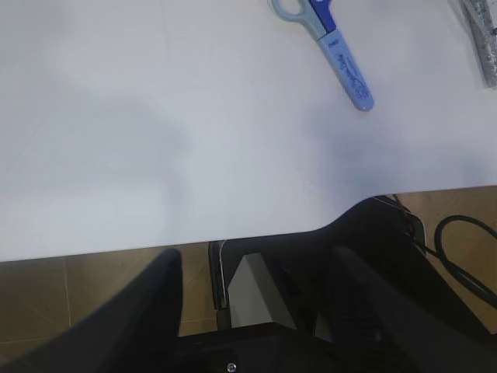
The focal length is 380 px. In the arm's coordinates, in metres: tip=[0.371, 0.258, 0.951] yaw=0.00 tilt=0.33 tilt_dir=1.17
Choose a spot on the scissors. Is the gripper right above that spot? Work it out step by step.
Scissors: pixel (314, 15)
Spot straight below the gripper: (222, 198)
Offset right in the image ≈ 0.072 m
Offset up in the image ≈ 0.143 m
Image right, in the arm's axes = (cos(yaw), sin(yaw)) = (cos(0.00), sin(0.00)) = (1.000, 0.000)
Image up, in the arm's axes = (-sin(yaw), cos(yaw)) = (0.000, 1.000)
Move = offset right · image right + offset up · image up = 0.072 · (1.000, 0.000) + 0.143 · (0.000, 1.000) = (0.072, 0.143) m
Goal = tip + move = (0.371, 0.258) + (0.072, 0.143) = (0.443, 0.401) m
Length of the move = √(0.072² + 0.143²) = 0.160 m
Lined up (within 0.02 m)? 0.160 ≥ 0.02, so no
